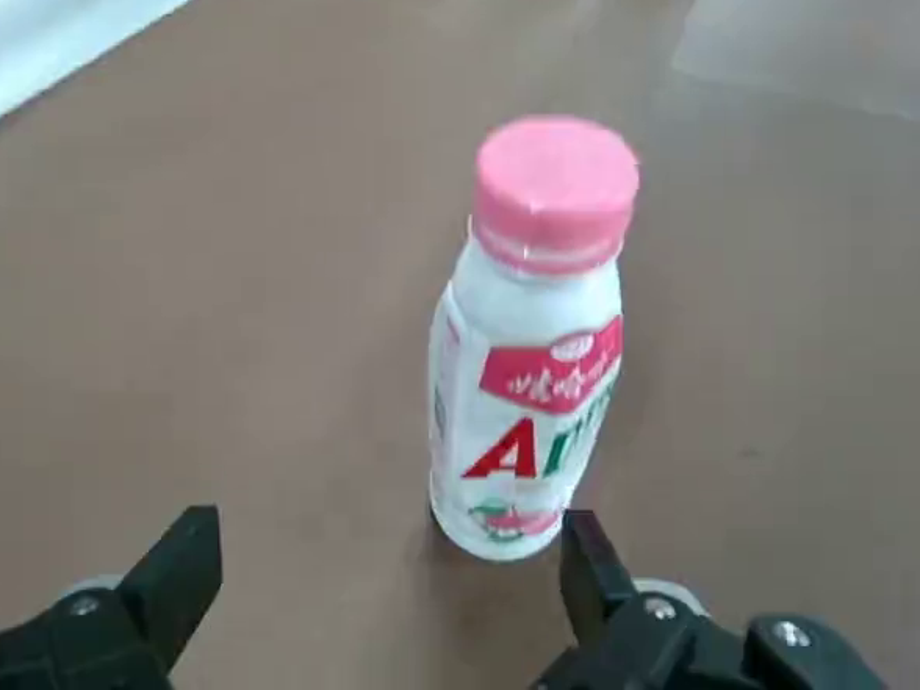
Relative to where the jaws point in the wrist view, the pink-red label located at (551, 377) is 3.3 cm up.
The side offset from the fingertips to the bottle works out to 3.5 cm to the right.
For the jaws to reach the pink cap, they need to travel 3.9 cm to the right, 8.6 cm up and 0.2 cm back.
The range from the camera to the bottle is 16.3 cm.
